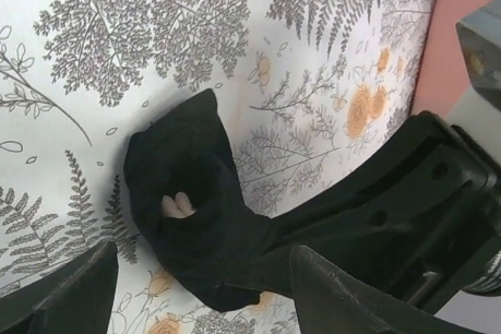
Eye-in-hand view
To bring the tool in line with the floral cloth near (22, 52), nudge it left.
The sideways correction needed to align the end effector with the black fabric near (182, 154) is 0.4 inches left.
